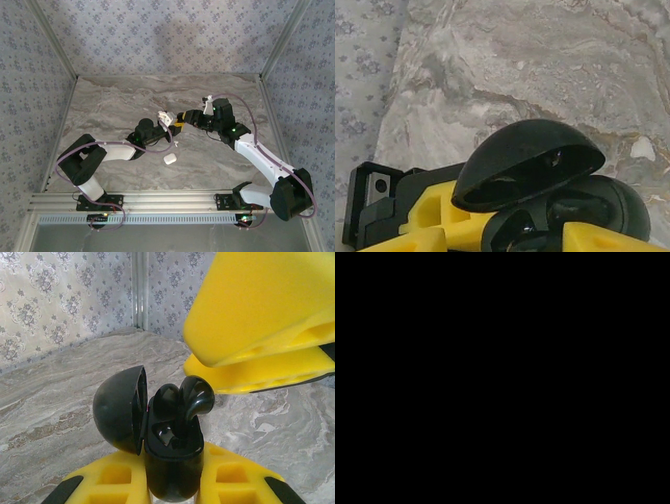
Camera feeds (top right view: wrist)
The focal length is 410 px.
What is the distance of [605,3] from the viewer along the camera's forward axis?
0.364 m

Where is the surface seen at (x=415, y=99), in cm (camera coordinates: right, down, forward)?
(-13.6, -4.2, 63.4)

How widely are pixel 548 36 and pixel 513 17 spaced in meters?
0.073

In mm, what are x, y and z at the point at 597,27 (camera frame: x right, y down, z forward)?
(87, -90, 366)

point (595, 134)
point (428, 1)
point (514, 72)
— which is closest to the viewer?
point (595, 134)

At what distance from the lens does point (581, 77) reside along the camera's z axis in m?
0.373

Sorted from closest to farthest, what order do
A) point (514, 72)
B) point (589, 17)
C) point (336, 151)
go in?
1. point (589, 17)
2. point (514, 72)
3. point (336, 151)

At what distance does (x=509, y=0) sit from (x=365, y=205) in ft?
1.180

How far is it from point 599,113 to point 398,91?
428 mm

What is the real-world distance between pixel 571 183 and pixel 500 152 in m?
0.022

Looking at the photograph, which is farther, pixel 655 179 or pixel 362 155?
pixel 362 155

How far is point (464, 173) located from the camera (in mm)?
122

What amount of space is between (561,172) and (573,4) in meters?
0.317

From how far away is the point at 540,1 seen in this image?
43.5 cm

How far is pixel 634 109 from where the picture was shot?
323 mm

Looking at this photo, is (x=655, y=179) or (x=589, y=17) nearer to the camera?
(x=655, y=179)

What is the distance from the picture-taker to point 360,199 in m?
0.183

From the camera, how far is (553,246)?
10.6cm

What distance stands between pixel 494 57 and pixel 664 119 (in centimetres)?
23.7

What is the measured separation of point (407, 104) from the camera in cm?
65.5

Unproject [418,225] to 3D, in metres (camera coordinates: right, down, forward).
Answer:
(-0.031, 0.036, 0.152)

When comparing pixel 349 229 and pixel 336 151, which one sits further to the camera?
pixel 336 151

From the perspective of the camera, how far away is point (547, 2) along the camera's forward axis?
1.397 feet
